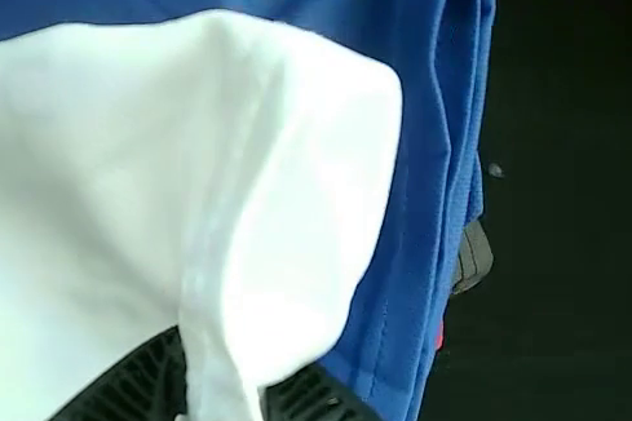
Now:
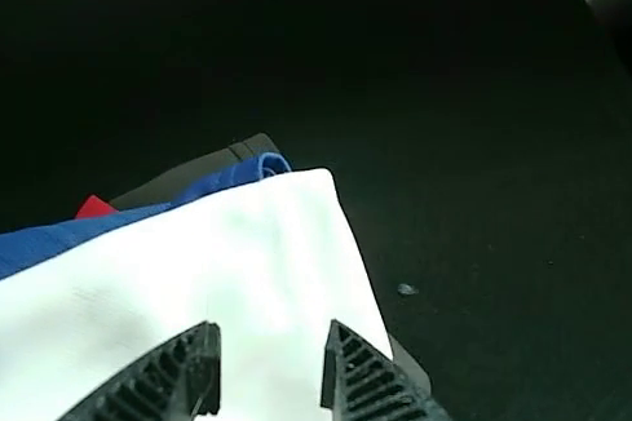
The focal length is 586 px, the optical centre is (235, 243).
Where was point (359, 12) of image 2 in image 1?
out of view
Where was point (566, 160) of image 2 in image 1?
out of view
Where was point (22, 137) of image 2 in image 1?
out of view
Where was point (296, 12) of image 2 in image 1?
out of view
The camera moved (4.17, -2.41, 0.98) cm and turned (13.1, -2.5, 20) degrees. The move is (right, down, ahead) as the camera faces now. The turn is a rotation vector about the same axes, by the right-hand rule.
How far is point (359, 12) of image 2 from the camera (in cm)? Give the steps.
Same point in image 1: out of view, so can't triangulate
Estimated depth ≈ 33.2 cm
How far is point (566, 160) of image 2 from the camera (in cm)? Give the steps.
Same point in image 1: out of view, so can't triangulate
Estimated depth ≈ 32.3 cm
